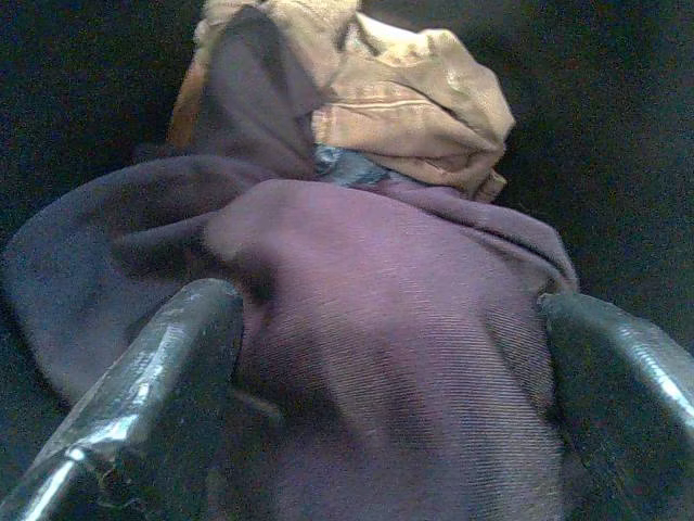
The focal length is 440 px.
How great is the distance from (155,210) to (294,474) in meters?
0.094

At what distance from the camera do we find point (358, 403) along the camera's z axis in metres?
0.080

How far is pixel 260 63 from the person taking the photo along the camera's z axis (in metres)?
0.182

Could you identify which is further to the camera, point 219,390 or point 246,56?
point 246,56

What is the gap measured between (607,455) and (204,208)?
0.122 metres

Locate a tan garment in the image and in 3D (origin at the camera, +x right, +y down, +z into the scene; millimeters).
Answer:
(412, 98), at (28, -74, 198)

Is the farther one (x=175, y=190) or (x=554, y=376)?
(x=175, y=190)

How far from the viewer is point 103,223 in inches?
5.26

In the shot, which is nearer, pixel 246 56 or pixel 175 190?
pixel 175 190

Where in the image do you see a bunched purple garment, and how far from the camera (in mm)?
(434, 413), 77 mm

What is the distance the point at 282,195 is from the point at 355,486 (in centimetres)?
7.1

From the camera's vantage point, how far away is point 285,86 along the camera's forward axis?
186 millimetres

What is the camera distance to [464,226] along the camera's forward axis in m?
0.111

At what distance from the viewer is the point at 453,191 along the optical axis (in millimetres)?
199

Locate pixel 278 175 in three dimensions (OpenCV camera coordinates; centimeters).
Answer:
(-3.0, -3.5, 17.9)

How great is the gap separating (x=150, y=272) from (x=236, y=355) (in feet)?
0.175

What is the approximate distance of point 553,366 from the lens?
8.9cm

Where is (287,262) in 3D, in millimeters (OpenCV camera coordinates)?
(-14, 0, 95)

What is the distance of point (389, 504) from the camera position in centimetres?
7.6
